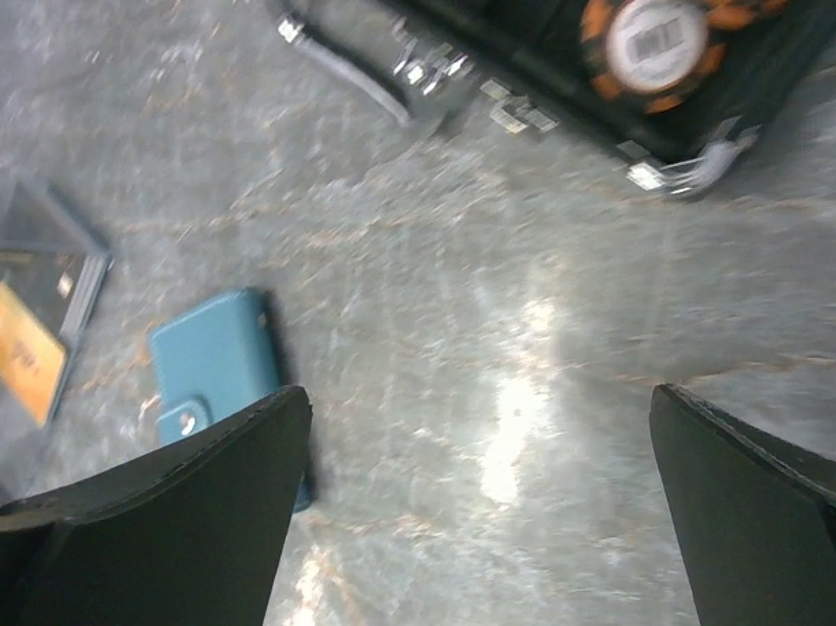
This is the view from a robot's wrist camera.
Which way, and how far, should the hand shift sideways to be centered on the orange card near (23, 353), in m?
Left: 0.296 m.
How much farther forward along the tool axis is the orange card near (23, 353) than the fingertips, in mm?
144 mm.
